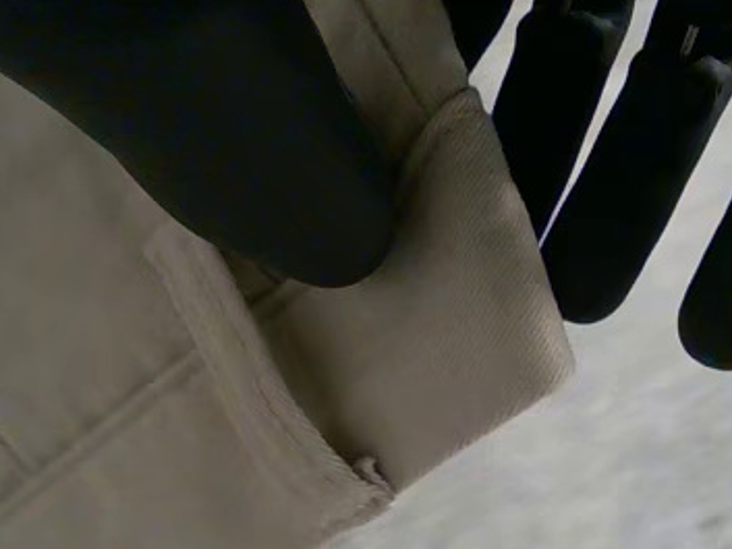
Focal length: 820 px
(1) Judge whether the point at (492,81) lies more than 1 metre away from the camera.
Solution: No.
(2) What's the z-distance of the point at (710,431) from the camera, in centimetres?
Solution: 65.3 centimetres.
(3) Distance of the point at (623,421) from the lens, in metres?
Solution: 0.628 metres.
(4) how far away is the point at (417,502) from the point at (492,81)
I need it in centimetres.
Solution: 35.9 centimetres.
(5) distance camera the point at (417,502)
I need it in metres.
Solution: 0.551 metres.
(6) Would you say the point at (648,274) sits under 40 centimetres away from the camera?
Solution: No.
